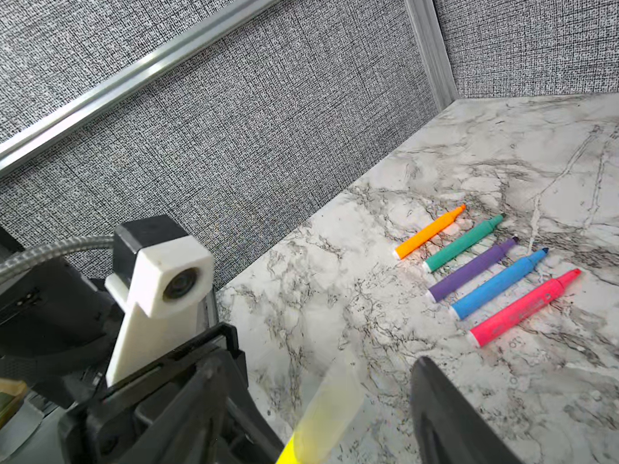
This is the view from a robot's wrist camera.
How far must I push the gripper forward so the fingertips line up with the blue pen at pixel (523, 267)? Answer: 19.1 cm
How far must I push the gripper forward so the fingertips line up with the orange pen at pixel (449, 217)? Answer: 31.1 cm
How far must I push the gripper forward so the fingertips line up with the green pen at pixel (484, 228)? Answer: 26.4 cm
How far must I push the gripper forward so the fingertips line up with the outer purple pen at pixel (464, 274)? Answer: 21.1 cm
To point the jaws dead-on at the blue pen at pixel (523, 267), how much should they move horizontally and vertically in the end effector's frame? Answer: 20.9 cm right and 10.1 cm down
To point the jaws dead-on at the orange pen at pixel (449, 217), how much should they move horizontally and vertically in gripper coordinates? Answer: 17.8 cm right and 11.0 cm down
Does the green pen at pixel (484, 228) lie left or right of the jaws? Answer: right
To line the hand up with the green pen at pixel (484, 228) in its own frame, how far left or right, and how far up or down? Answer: 20.3 cm right and 10.0 cm down
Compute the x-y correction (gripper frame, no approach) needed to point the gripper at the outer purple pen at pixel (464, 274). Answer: 16.0 cm right and 12.6 cm down
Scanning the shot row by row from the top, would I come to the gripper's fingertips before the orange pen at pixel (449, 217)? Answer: no
